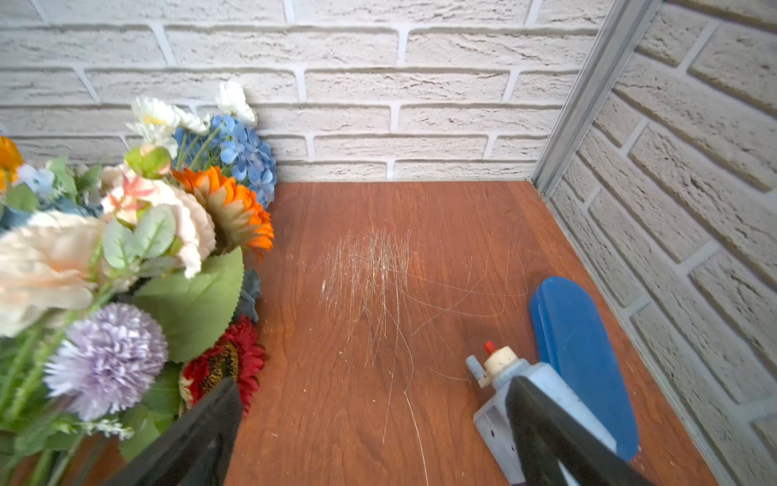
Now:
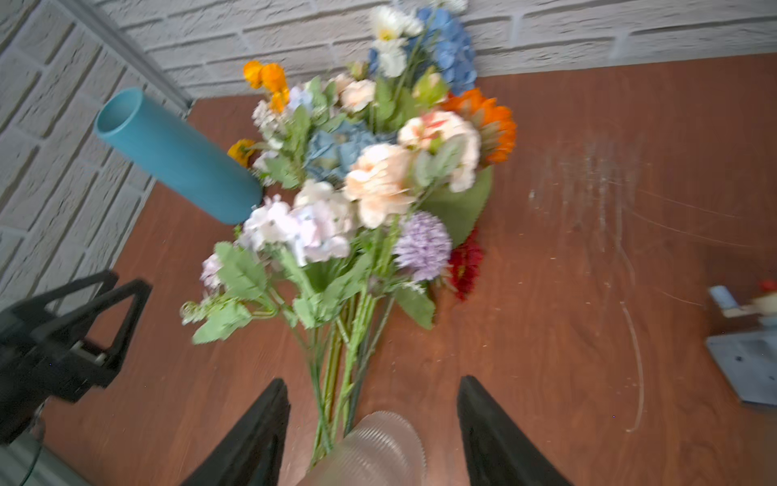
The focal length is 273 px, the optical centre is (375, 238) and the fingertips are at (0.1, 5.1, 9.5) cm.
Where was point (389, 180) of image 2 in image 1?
[32, 256]
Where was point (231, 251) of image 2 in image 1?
out of view
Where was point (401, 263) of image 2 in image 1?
[55, 390]
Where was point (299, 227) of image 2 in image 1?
out of view
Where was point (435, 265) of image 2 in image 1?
[110, 384]
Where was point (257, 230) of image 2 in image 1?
out of view
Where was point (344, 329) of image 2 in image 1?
out of view
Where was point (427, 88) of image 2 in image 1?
[139, 154]
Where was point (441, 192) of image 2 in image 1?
[173, 279]
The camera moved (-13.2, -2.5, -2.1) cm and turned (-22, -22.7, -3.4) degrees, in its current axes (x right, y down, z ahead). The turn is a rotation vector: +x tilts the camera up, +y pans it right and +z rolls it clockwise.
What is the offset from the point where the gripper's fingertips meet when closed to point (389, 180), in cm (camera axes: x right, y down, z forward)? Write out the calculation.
In image 1: (32, 256)
Lens distortion: small
Without the rotation = (32, 256) rotated by (22, 22.7, 3.4) degrees = (218, 145)
Disparity in x = 218 - 389 = -171 px
Pixels from centre = 218 - 375 = -157 px
Depth = (focal length · move right - pixels from centre · move ahead) / disparity = (273 · (-13.2) - (-157) · (-2.1)) / (-171) = (-3603.6 - 329.7) / (-171) = -3933.3 / (-171) = 23.0 cm
Right of the camera ≈ 1.2 cm
Down from the camera ≈ -4.6 cm
From the fingertips = (right, down, depth) - fingertips = (1.2, -4.6, 23.0) - (0.1, 5.1, 9.5) = (1.1, -9.7, 13.5) cm
Between the fingers? no
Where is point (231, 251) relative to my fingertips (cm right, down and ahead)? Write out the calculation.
In image 1: out of view, so can't triangulate
Depth ≈ 27.3 cm
Right of the camera = (x - centre x) · depth / focal length = (231 - 375) · 27.3 / 273 = -14.4 cm
Down from the camera = (y - centre y) · depth / focal length = (251 - 238) · 27.3 / 273 = 1.3 cm
From the fingertips = (right, down, depth) - fingertips = (-14.4, 1.3, 27.3) - (0.1, 5.1, 9.5) = (-14.5, -3.8, 17.8) cm
Between the fingers? no
